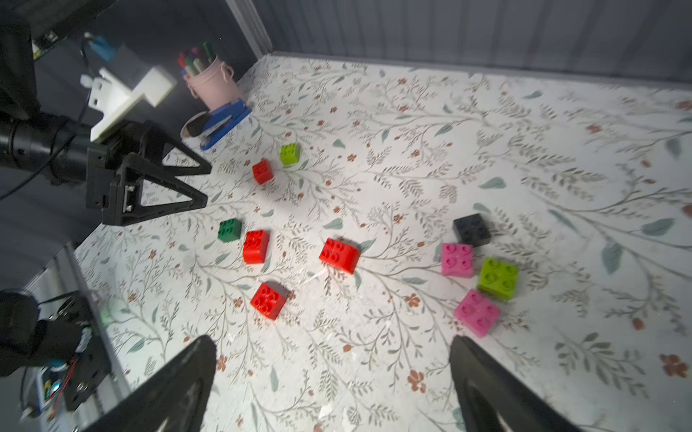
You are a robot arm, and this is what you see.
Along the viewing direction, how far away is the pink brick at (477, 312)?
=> About 24.7 cm
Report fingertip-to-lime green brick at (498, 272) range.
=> About 23.9 cm
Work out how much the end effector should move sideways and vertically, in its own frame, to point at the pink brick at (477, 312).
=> 14.3 cm to the right, then 10.8 cm down
